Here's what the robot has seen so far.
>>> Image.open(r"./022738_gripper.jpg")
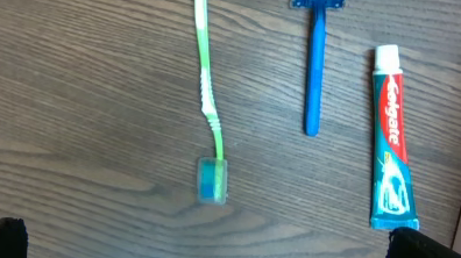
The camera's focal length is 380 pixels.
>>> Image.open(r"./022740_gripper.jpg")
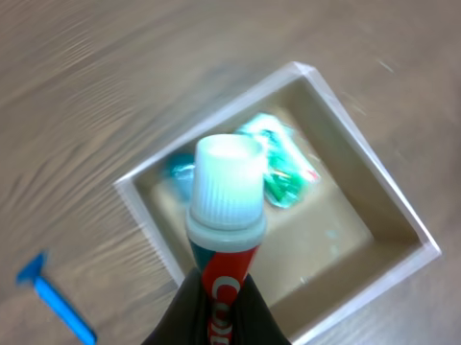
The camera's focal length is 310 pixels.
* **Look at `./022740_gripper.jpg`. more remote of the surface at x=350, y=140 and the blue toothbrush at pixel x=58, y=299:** blue toothbrush at pixel x=58, y=299
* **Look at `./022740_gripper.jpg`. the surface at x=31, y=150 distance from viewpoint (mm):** 357
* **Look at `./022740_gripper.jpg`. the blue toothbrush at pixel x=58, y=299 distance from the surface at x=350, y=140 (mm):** 336
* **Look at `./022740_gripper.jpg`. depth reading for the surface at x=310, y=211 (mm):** 353
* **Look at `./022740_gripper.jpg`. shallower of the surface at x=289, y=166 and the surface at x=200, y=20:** surface at x=289, y=166
